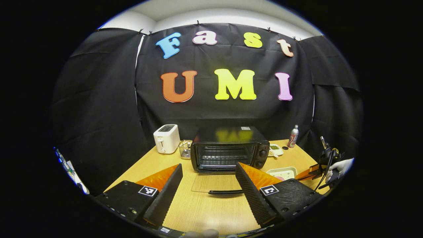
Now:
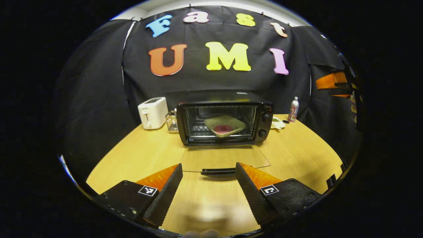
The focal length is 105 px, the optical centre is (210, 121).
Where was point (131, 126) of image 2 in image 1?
[144, 146]
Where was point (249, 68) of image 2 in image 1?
[254, 97]
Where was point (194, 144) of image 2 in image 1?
[203, 171]
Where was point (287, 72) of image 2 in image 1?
[290, 98]
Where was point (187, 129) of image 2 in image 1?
[198, 160]
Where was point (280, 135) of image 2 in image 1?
[277, 162]
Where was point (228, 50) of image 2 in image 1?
[235, 78]
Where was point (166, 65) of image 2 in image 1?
[178, 92]
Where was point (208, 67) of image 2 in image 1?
[216, 97]
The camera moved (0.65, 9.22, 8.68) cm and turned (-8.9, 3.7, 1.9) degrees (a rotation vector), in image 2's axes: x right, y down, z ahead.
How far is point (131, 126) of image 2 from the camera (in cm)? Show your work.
In image 1: (144, 146)
Lens distortion: too large to triangulate
Estimated depth ≈ 70.2 cm
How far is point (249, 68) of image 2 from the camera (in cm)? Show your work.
In image 1: (254, 97)
Lens distortion: too large to triangulate
Estimated depth ≈ 63.8 cm
